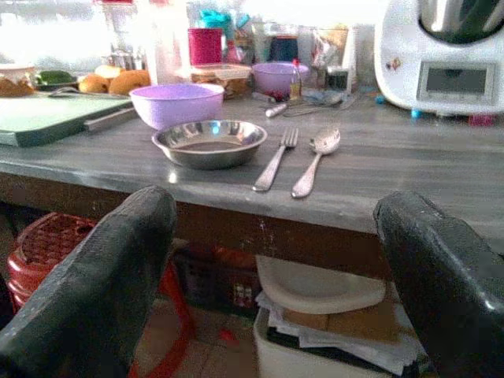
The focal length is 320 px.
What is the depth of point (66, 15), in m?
1.115
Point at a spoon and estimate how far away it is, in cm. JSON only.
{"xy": [324, 143], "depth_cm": 41.8}
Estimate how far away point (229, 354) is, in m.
0.952
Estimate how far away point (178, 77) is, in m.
0.643
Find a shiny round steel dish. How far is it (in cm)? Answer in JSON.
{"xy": [205, 145], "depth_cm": 43.5}
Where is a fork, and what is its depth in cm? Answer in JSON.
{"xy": [289, 138], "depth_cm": 46.7}
